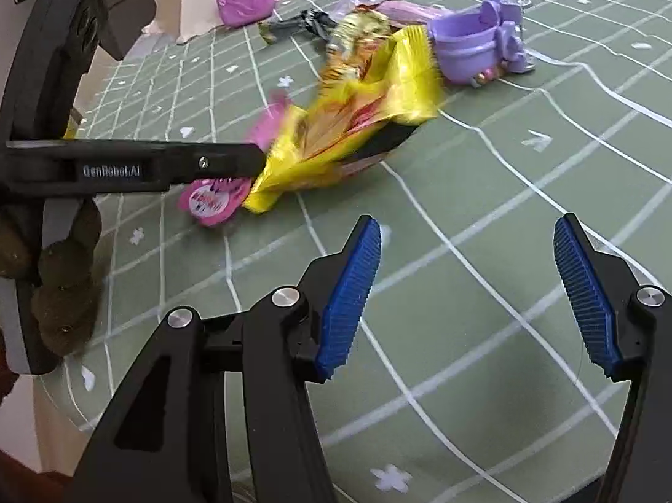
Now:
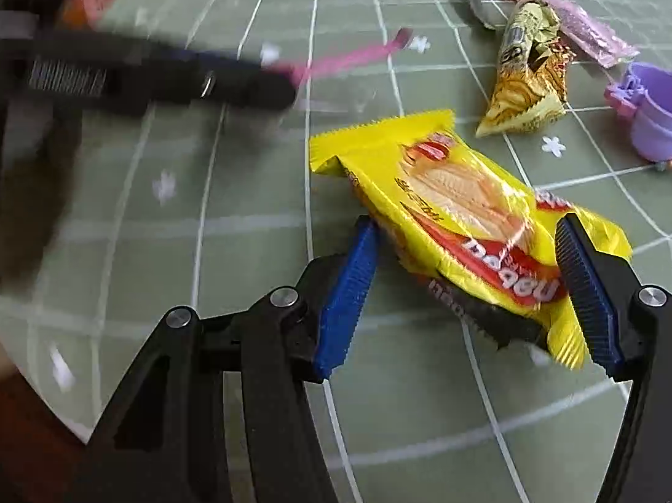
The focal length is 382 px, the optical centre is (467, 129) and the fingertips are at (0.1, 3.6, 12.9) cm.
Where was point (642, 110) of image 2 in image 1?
[437, 48]
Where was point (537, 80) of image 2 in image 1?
[348, 65]
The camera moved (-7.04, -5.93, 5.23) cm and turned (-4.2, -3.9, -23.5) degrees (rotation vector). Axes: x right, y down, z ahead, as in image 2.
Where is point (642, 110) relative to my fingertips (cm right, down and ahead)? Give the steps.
Same point in image 1: (437, 48)
Lens distortion: too large to triangulate
Estimated depth ≈ 18.5 cm
Right of the camera ≈ 9.2 cm
Down from the camera ≈ -1.0 cm
Offset = (right, down, depth) - fingertips = (9.2, -1.0, 18.5) - (0.1, 3.6, 12.9) = (9.1, -4.6, 5.6) cm
Between the fingers? no
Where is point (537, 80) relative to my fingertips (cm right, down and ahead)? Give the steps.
Same point in image 1: (348, 65)
Lens distortion: small
Corrected for the turn = (348, 65) rotated by (4.2, 3.9, 23.5) degrees = (414, 0)
Disparity in x = 414 - 537 = -123 px
Pixels from centre = 414 - 467 = -53 px
Depth = (focal length * move right - pixels from centre * move ahead) / disparity = (382 * (-7.04) - (-53) * 5.23) / (-123) = (-2689.28 - (-277.19)) / (-123) = -2412.09 / (-123) = 19.6 cm
Right of the camera = (x - centre x) * depth / focal length = (537 - 467) * 19.6 / 382 = 3.6 cm
Down from the camera = (y - centre y) * depth / focal length = (80 - 129) * 19.6 / 382 = -2.5 cm
Offset = (right, down, depth) - fingertips = (3.6, -2.5, 19.6) - (0.1, 3.6, 12.9) = (3.5, -6.1, 6.7) cm
Between the fingers? no
